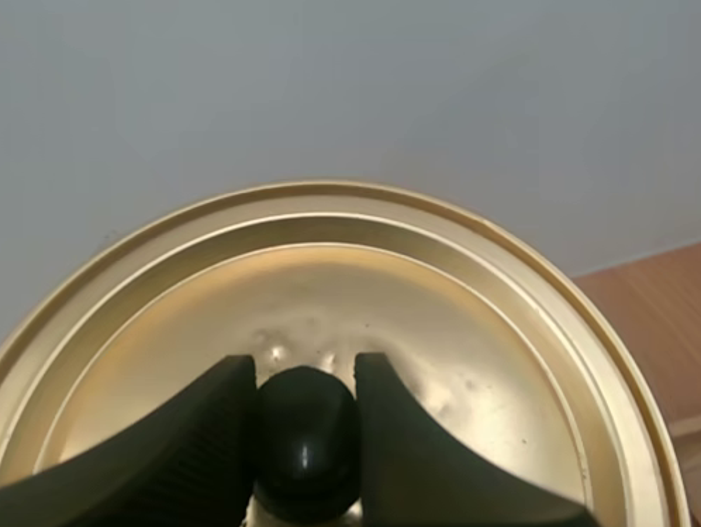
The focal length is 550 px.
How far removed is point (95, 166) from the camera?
1.017ft

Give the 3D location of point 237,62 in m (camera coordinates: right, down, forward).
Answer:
(-0.059, -0.104, 0.284)

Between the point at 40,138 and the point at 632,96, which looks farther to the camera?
the point at 632,96

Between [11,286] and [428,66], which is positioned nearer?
[428,66]

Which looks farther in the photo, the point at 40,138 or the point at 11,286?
the point at 11,286

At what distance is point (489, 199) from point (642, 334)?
15.1cm

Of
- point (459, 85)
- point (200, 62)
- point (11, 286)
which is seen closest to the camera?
point (200, 62)

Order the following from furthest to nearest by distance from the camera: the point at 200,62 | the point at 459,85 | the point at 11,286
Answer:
the point at 11,286
the point at 459,85
the point at 200,62

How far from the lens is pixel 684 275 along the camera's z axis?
420 millimetres

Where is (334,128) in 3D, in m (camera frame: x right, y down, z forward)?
(-0.009, -0.079, 0.320)

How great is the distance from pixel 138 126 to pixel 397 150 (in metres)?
0.15

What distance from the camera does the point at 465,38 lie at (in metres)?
0.30

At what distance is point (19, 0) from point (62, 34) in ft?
0.07

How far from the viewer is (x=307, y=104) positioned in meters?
0.31

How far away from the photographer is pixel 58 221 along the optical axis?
12.98 inches

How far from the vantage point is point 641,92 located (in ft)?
1.11

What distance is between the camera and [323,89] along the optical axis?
11.90 inches

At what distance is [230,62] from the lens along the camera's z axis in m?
0.28

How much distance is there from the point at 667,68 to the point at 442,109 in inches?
5.74

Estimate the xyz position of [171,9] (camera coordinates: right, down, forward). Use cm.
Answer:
(-8.5, -12.1, 26.1)

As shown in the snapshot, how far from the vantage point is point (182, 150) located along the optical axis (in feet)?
1.02

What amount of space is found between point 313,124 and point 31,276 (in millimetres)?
205

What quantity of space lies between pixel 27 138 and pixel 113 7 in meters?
0.09
